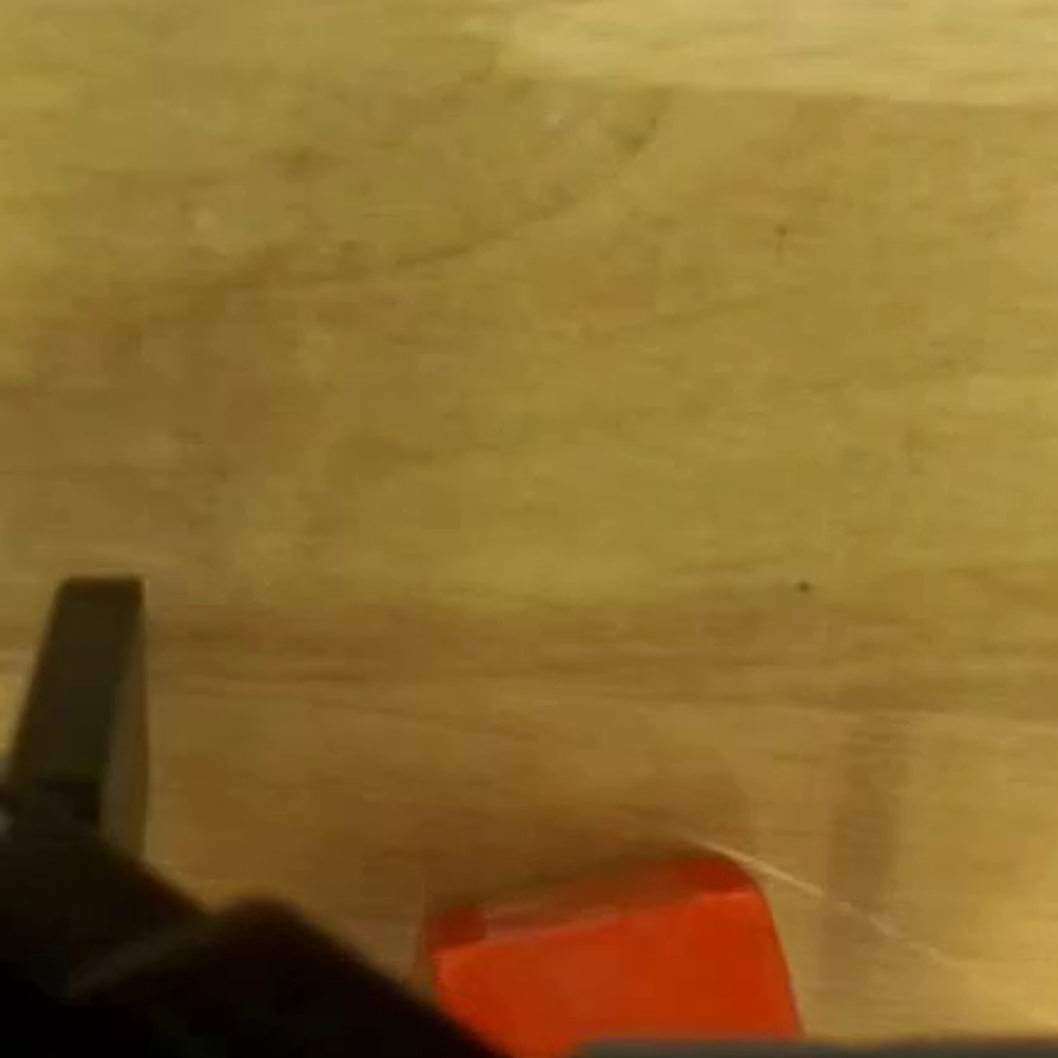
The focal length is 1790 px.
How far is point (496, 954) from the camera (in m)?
0.213
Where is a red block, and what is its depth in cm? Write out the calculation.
Location: (613, 956)
Opposite edges: (432, 978), (779, 942)
Span in the image = sqrt((779 - 432)^2 + (978 - 942)^2) = 349 px
Real span ≈ 4.1 cm
Depth = focal length * real span / span in the image = 1790 * 4.1 / 349 = 21.0 cm
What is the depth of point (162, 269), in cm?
21.3
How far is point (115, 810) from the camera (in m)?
0.132
